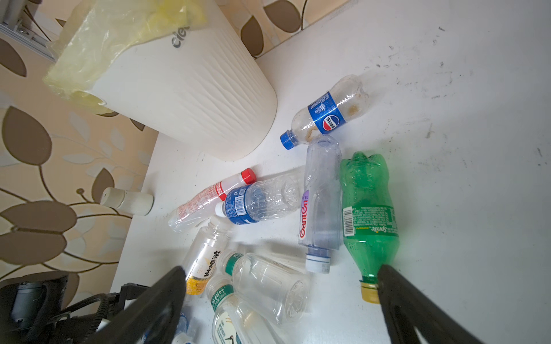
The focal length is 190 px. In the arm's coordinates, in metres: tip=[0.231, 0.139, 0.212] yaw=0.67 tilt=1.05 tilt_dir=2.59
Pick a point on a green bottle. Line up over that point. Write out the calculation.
Green bottle: at (372, 241)
Where the gripper would land: (362, 275)
Offset right in the image ≈ 0.026 m
Offset up in the image ≈ 0.030 m
Image right, in the arm's axes = (cos(yaw), sin(yaw)) = (cos(0.67), sin(0.67)) = (0.784, 0.621)
Image up, in the arm's axes = (-sin(yaw), cos(yaw)) = (-0.621, 0.784)
Move = offset right × image right + offset up × image up = 0.026 × (0.784, 0.621) + 0.030 × (-0.621, 0.784) = (0.002, 0.040) m
Target = tip + move = (0.231, 0.139) + (0.002, 0.040) = (0.233, 0.179) m
Length of the move = √(0.002² + 0.040²) = 0.040 m
Lined up before the move (within 0.02 m)? 0.040 ≥ 0.02, so no
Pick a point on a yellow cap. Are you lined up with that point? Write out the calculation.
Yellow cap: at (370, 295)
Where the gripper would land: (362, 275)
Offset right in the image ≈ 0.013 m
Offset up in the image ≈ -0.018 m
Image right, in the arm's axes = (cos(yaw), sin(yaw)) = (cos(0.67), sin(0.67)) = (0.784, 0.621)
Image up, in the arm's axes = (-sin(yaw), cos(yaw)) = (-0.621, 0.784)
Move = offset right × image right + offset up × image up = 0.013 × (0.784, 0.621) + (-0.018) × (-0.621, 0.784) = (0.021, -0.006) m
Target = tip + move = (0.231, 0.139) + (0.021, -0.006) = (0.252, 0.133) m
Length of the move = √(0.021² + (-0.006)²) = 0.022 m
Lined up (within 0.02 m)? 0.022 ≥ 0.02, so no
